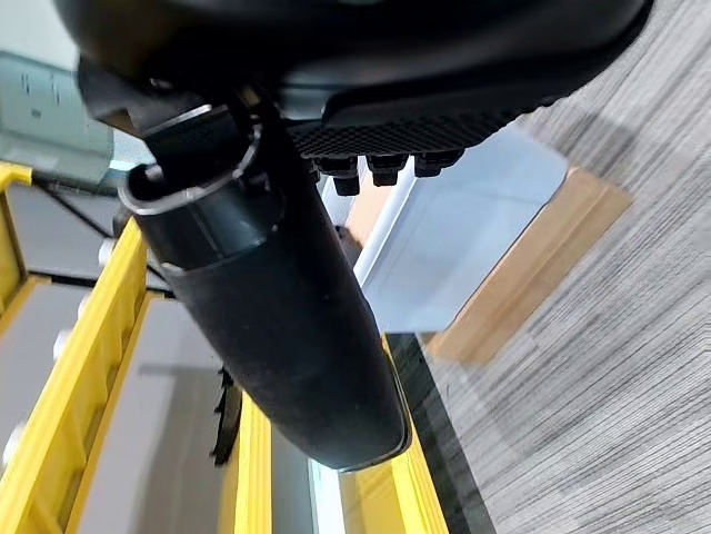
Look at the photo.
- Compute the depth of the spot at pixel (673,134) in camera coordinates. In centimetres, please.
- approx. 62.3 centimetres
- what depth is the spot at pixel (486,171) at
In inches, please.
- approx. 20.4 inches
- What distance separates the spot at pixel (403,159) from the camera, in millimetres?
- approx. 112 millimetres
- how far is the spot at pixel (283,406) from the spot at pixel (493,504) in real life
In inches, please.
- approx. 38.2 inches
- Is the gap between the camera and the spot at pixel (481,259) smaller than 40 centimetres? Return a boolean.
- false
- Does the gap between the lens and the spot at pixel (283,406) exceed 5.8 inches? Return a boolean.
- false
